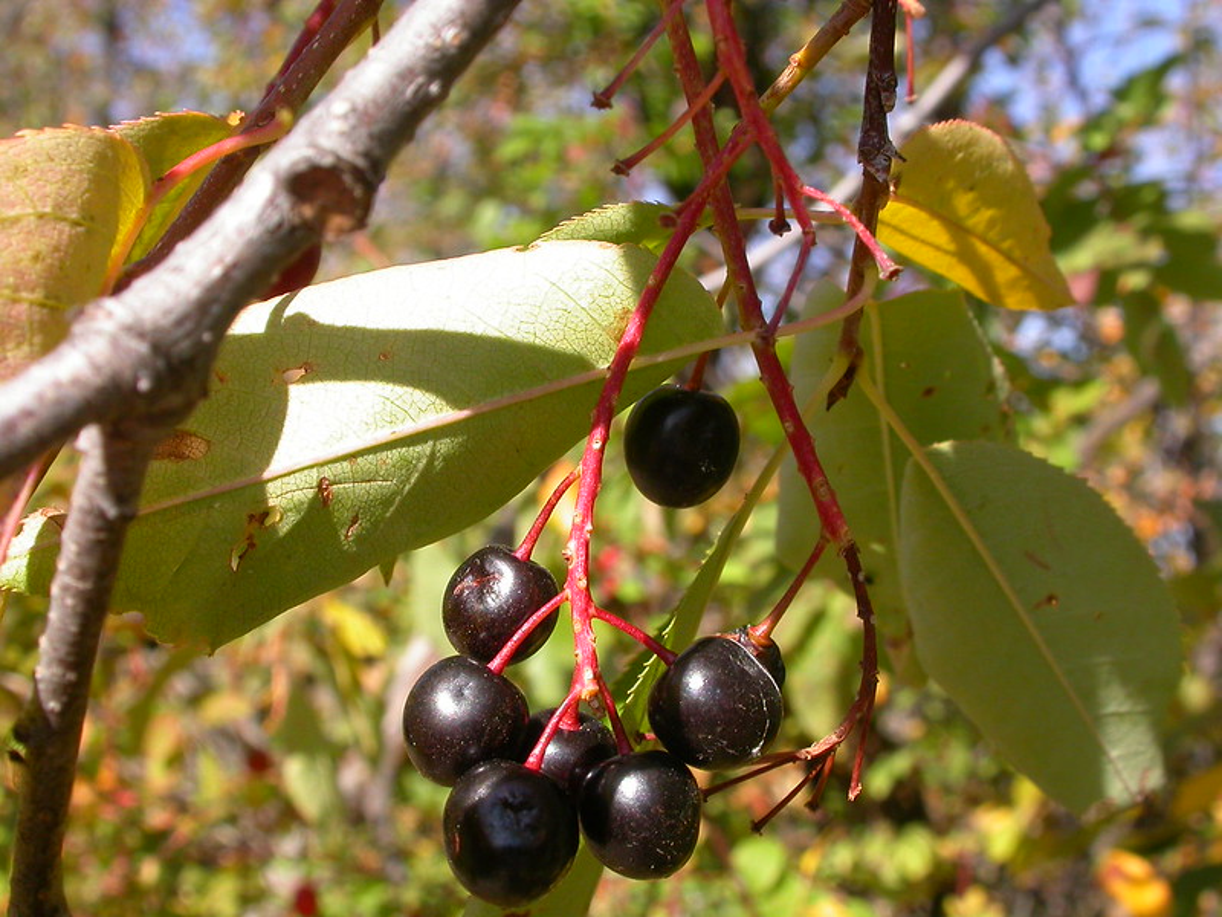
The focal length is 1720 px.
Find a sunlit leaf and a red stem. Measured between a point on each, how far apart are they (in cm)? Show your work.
Sunlit leaf: at (862, 439), depth ~ 14.5 cm
Red stem: at (669, 129), depth ~ 12.4 cm
Offset in the image plane ~ 2.8 cm
Depth offset = 14.5 - 12.4 = 2.1 cm
Straight-line distance = sqrt(offset in the image plane**2 + depth offset**2) = sqrt(2.8**2 + 2.1**2) = 3.5 cm
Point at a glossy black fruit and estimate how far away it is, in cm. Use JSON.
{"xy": [509, 832], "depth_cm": 10.4}
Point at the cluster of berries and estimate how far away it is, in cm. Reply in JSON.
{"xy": [568, 745], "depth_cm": 11.4}
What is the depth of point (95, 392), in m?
0.082
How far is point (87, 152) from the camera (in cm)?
10.9
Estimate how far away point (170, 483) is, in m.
0.114
